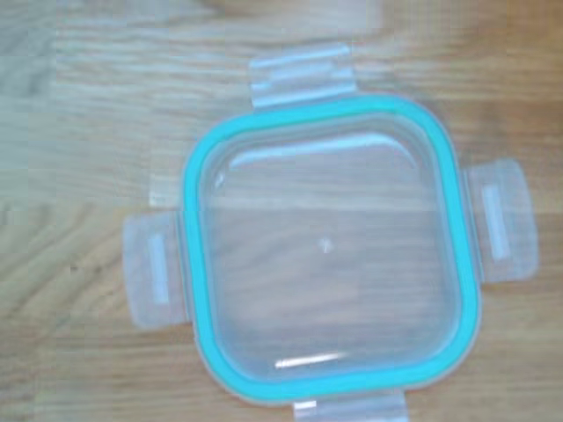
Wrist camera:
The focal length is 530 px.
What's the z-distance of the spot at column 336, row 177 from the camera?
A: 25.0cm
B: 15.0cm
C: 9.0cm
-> A
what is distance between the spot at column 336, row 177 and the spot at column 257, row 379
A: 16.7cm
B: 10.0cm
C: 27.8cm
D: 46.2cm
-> B
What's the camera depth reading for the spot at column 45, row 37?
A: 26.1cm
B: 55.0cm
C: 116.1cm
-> A
